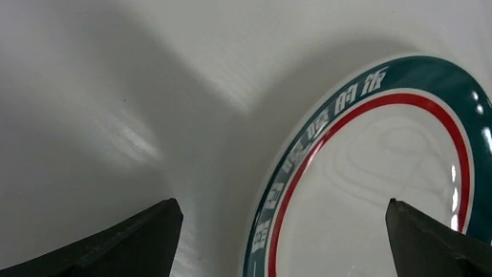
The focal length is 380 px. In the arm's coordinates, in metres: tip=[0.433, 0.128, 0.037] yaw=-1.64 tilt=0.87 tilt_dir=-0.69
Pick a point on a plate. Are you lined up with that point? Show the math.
Plate: at (407, 132)
Where the gripper would land if lowered straight down: (269, 202)
Offset right in the image: about 0.100 m
Offset up in the image: about 0.021 m
Image right, in the arm's axes = (cos(yaw), sin(yaw)) = (cos(-1.64), sin(-1.64)) = (-0.069, -0.998)
Image up, in the arm's axes = (-sin(yaw), cos(yaw)) = (0.998, -0.069)
Move = offset right * image right + offset up * image up = 0.100 * (-0.069, -0.998) + 0.021 * (0.998, -0.069) = (0.014, -0.101) m
New position = tip + move = (0.433, 0.128) + (0.014, -0.101) = (0.447, 0.027) m
Length of the move = sqrt(0.014^2 + (-0.101)^2) = 0.102 m
Lined up (within 0.02 m)? 0.102 >= 0.02, so no
